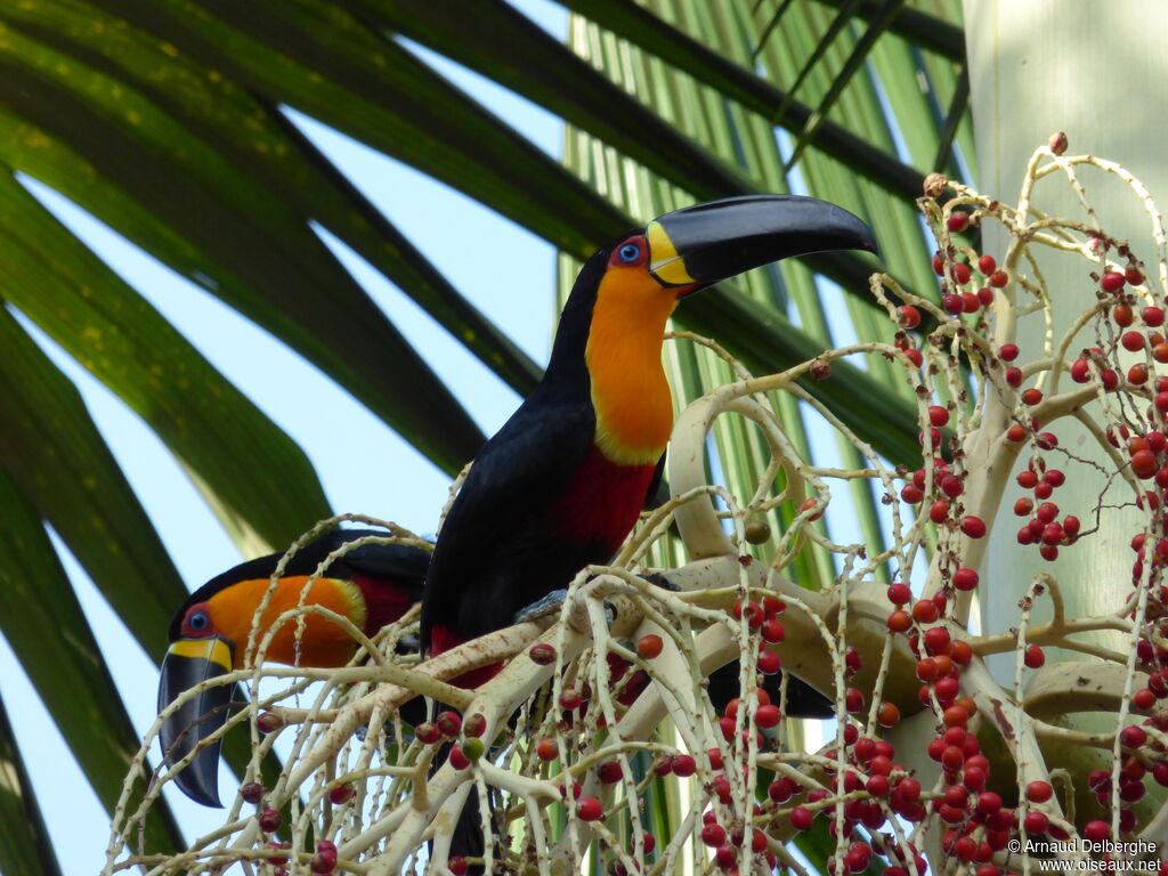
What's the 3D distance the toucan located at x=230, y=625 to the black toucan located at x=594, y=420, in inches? Around 14.7 inches, point to point.
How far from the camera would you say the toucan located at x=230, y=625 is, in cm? About 137.1 centimeters.
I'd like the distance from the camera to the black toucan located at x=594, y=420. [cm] 109.5 centimeters from the camera.
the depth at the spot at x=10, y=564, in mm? It's 1149 millimeters away.
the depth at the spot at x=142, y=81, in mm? It's about 1176 millimeters away.
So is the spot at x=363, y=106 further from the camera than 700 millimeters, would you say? Yes
